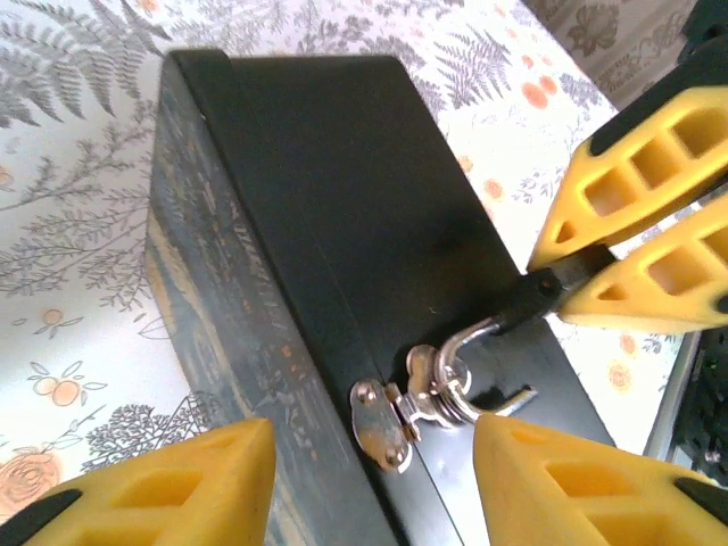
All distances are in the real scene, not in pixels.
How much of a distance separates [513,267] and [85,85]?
0.31m

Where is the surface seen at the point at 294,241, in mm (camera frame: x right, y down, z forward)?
(-19, -8, 117)

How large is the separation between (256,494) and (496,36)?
0.59m

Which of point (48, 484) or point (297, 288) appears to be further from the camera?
point (48, 484)

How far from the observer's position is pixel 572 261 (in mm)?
117

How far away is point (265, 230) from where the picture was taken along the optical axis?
11.4 centimetres

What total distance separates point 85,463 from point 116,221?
0.14m

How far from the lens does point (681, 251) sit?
10.6cm

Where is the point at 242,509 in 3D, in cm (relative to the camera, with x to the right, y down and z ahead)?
(-2.0, 3.8, 7.1)

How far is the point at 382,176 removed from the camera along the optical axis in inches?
5.53

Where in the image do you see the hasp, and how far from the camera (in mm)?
(381, 423), 108 mm

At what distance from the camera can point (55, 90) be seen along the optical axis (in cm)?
28.5

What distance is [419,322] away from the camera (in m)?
0.12

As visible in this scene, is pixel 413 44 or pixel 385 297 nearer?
pixel 385 297

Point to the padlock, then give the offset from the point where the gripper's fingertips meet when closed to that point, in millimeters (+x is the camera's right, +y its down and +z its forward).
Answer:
(535, 298), offset (44, -28, 26)

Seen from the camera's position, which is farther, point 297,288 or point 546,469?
point 297,288

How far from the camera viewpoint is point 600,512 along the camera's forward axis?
0.188 ft

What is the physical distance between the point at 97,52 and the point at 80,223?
0.438 feet

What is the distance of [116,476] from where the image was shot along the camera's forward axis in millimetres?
67
